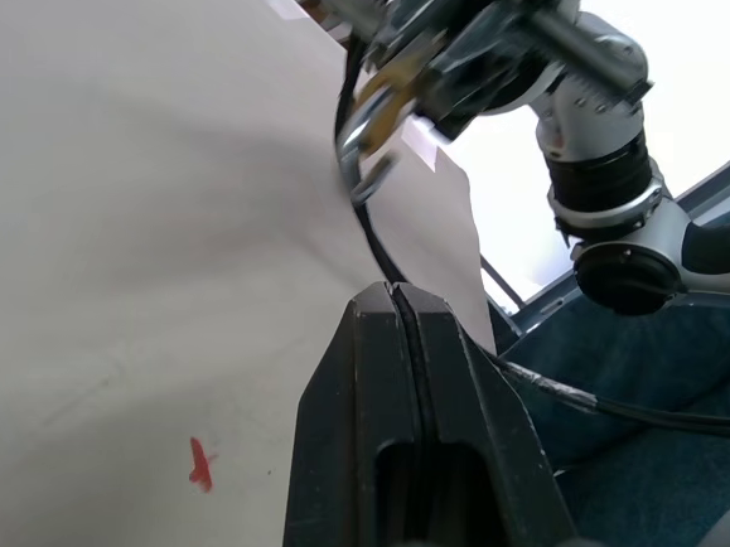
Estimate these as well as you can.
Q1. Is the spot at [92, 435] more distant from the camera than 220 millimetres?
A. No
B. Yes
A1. A

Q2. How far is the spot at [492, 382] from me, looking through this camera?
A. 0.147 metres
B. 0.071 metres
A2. B

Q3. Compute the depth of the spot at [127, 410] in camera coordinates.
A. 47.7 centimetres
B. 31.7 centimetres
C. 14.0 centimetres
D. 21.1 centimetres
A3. C

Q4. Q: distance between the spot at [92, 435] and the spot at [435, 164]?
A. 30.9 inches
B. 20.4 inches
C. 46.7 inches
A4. B

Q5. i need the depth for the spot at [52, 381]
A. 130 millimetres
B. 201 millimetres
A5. A

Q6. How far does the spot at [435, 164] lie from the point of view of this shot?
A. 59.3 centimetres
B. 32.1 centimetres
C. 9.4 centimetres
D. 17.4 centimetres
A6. A

